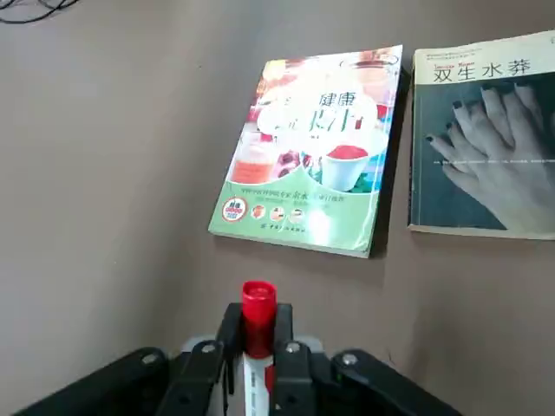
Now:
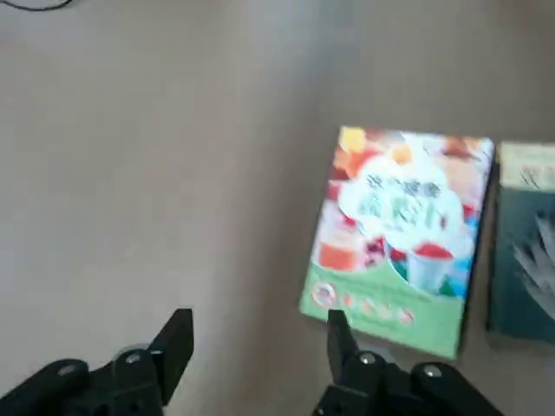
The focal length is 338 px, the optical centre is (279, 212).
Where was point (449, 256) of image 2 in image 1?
[364, 154]
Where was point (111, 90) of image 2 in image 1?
[71, 68]
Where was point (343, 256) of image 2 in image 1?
[257, 171]
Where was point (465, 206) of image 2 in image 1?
[379, 106]
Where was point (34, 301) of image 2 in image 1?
out of view
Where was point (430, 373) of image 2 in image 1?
on the gripper
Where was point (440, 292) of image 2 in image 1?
[355, 189]
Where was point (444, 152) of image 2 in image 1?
[358, 64]
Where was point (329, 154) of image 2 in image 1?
[254, 86]
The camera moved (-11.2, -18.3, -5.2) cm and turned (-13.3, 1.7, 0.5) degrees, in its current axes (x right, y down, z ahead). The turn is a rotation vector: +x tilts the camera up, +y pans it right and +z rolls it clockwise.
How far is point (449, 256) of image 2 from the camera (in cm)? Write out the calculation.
Same point in image 1: (364, 154)
Lens distortion: small
Corrected for the turn = (364, 154) rotated by (13.3, -1.7, -0.5) degrees = (358, 68)
Parallax in y = 68 − 256 = -188 px
Pixels from centre = 68 − 212 = -144 px
Depth = (focal length × move down − pixels from centre × move ahead) ÷ parallax = (338 × (-18.3) − (-144) × (-5.2)) ÷ (-188) = (-6185.4 − 748.8) ÷ (-188) = -6934.2 ÷ (-188) = 36.9 cm
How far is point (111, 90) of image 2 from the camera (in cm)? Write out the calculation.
Same point in image 1: (71, 68)
Lens distortion: small
Corrected for the turn = (71, 68) rotated by (13.3, -1.7, -0.5) degrees = (24, -39)
Parallax in y = -39 − 90 = -129 px
Pixels from centre = -39 − 212 = -251 px
Depth = (focal length × move down − pixels from centre × move ahead) ÷ parallax = (338 × (-18.3) − (-251) × (-5.2)) ÷ (-129) = (-6185.4 − 1305.2) ÷ (-129) = -7490.6 ÷ (-129) = 58.1 cm
